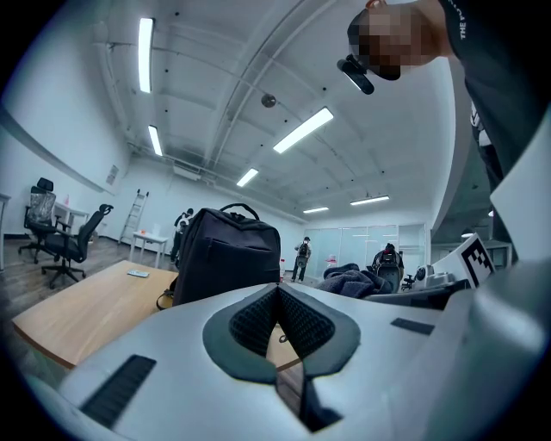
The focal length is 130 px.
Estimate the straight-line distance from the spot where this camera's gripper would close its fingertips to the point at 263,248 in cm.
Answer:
28.4

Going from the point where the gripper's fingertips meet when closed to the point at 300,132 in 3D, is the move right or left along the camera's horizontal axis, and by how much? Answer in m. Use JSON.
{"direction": "right", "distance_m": 0.387}

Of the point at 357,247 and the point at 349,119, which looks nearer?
the point at 349,119

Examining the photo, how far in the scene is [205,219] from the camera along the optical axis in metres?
0.354

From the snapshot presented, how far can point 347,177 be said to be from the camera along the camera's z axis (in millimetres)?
4018

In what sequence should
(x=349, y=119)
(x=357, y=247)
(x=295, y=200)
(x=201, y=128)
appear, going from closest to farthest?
1. (x=349, y=119)
2. (x=201, y=128)
3. (x=357, y=247)
4. (x=295, y=200)

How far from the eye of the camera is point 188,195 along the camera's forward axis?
4038 mm

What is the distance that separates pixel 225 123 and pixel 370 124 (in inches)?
127.93

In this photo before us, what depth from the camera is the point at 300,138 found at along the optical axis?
6.382ft

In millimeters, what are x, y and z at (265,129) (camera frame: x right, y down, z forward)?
(-249, -2166, 2757)

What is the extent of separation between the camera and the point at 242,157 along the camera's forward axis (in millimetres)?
3899

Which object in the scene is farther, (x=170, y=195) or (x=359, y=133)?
(x=170, y=195)

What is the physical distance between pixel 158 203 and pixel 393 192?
8310 mm

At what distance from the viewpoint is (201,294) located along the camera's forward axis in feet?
0.841

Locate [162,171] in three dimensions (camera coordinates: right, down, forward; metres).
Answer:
(-3.968, -1.683, 3.552)

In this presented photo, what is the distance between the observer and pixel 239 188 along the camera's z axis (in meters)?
4.856

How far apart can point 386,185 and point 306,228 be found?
4132mm

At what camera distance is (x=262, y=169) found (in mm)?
4423

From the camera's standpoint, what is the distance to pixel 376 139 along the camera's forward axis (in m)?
2.309

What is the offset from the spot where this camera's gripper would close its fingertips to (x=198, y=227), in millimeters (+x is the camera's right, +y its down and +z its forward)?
(-222, -32, 220)

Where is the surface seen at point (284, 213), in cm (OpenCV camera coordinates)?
(38.0, -30.1, 576.9)

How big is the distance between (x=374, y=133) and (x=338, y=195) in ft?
10.607

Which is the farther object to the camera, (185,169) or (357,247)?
(357,247)

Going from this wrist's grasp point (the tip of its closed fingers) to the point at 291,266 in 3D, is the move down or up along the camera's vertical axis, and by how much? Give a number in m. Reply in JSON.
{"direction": "down", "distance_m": 2.197}

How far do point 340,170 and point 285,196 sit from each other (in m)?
2.758

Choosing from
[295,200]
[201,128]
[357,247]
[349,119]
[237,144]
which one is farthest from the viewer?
[295,200]

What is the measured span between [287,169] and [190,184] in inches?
136.44
